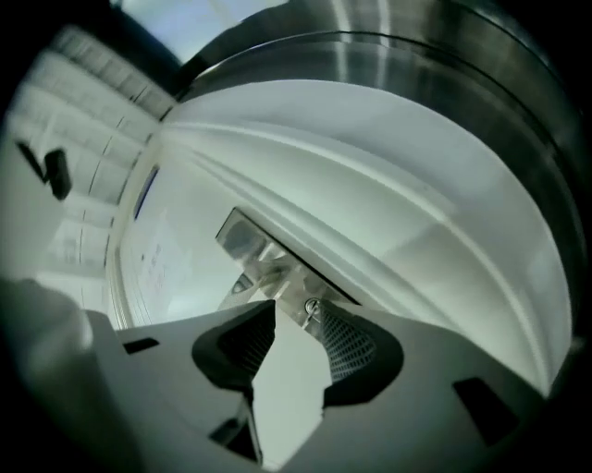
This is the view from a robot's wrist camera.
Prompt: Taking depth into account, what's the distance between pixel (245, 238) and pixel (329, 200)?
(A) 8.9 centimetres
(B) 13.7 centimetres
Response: (B) 13.7 centimetres

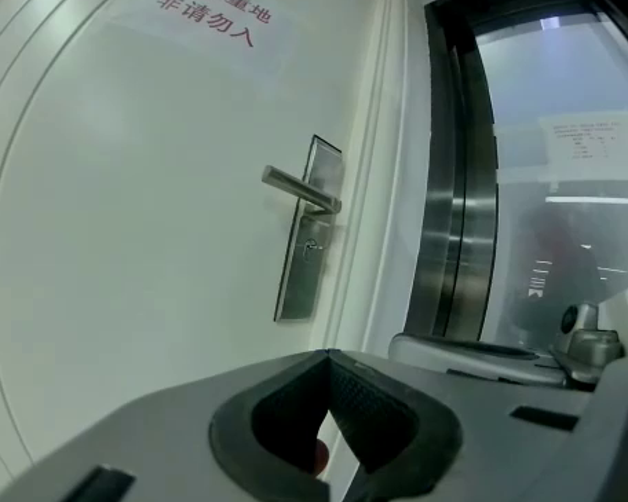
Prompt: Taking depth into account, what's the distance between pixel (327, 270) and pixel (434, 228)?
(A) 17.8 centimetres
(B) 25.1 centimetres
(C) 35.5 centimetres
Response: (C) 35.5 centimetres

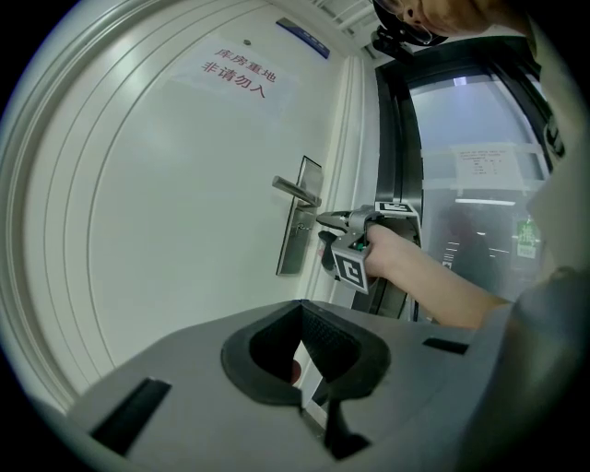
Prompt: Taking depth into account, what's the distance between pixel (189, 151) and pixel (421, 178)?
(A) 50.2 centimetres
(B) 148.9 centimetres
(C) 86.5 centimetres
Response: (C) 86.5 centimetres

